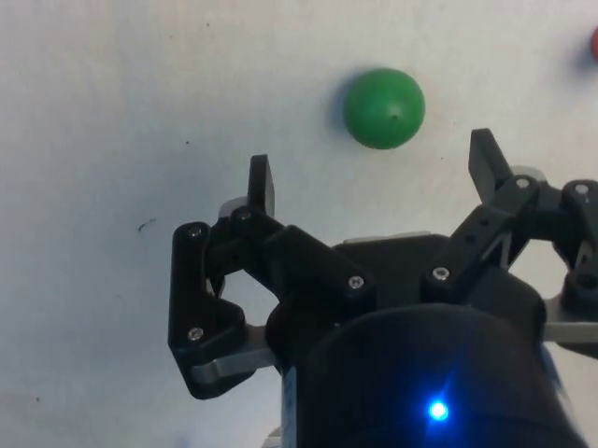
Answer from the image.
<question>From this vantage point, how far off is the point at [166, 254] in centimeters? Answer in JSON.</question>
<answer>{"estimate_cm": 39.5}</answer>
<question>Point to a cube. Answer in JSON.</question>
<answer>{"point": null}</answer>
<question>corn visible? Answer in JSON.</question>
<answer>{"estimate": false}</answer>
